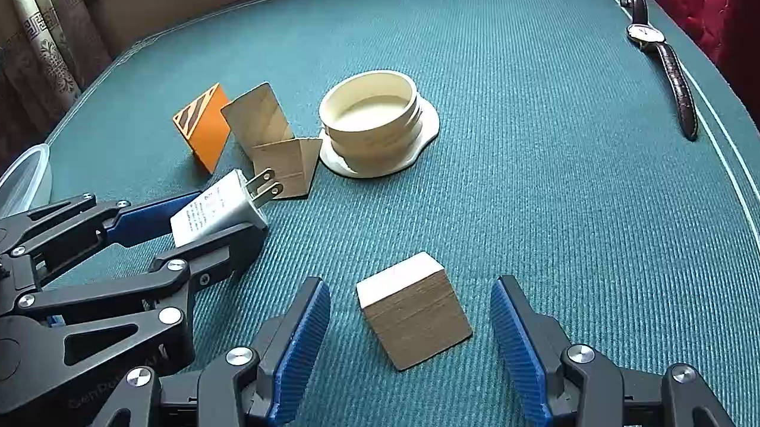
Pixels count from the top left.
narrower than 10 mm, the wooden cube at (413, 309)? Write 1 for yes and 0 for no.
0
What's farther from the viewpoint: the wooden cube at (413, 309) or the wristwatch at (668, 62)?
The wristwatch.
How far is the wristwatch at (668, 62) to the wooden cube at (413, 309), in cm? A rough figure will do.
Somewhere around 20 cm.
